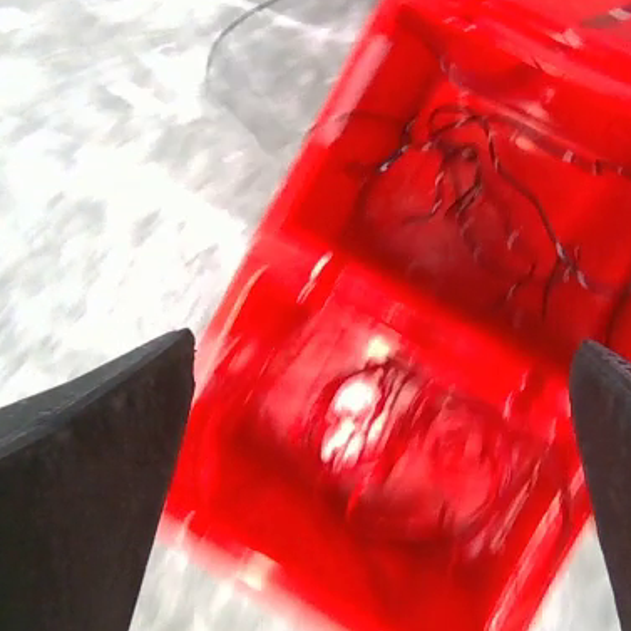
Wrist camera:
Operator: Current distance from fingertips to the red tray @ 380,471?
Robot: 19.5 cm.
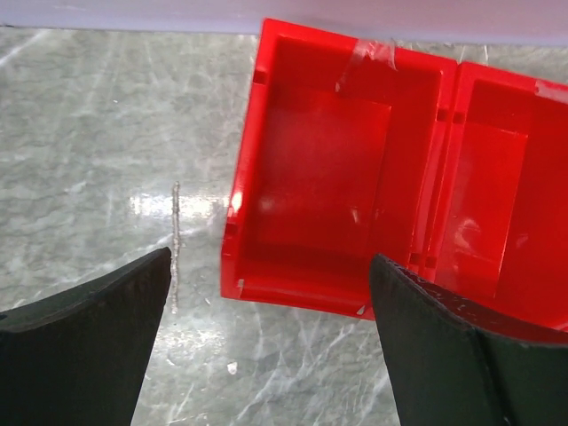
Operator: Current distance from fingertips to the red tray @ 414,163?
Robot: 12.9 cm.
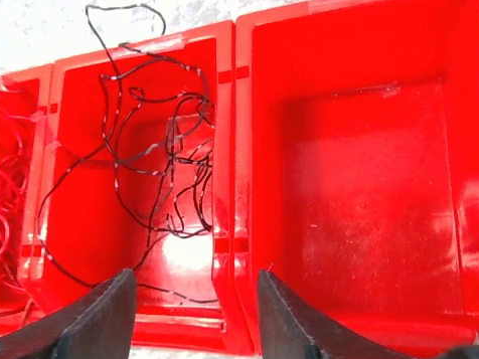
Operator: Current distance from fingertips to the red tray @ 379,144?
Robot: 16.4 cm.
